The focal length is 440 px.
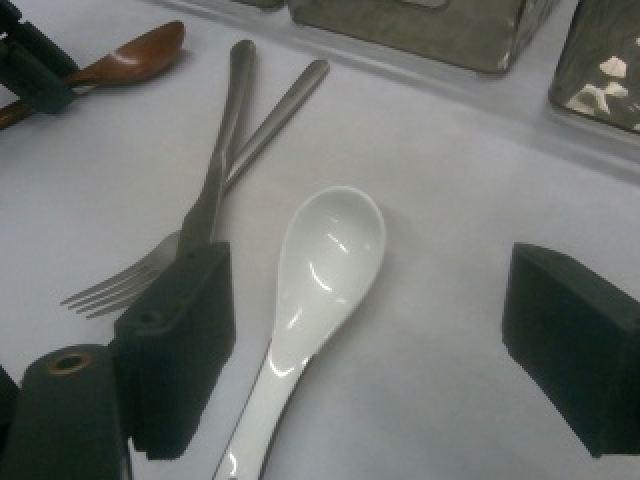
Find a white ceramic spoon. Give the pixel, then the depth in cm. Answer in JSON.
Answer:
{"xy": [327, 261], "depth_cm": 17.5}

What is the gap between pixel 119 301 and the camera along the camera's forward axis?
196mm

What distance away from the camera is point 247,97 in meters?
0.259

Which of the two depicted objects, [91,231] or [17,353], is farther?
[91,231]

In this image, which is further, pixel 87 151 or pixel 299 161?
pixel 87 151

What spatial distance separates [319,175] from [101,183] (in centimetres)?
12.2

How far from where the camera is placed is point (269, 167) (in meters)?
0.225

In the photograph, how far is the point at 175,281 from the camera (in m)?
0.084

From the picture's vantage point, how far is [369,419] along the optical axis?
0.152 m

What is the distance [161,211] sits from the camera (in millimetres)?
222

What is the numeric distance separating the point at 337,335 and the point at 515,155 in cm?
11.9

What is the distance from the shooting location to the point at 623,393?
0.064 metres

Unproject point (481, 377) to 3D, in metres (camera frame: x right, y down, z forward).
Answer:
(0.057, 0.049, 0.153)

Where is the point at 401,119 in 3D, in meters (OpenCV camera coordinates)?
(0.043, -0.064, 0.228)

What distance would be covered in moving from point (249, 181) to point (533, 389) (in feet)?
0.511

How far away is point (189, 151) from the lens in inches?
9.56

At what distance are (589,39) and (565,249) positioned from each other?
88 millimetres

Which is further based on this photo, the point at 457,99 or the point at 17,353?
the point at 457,99
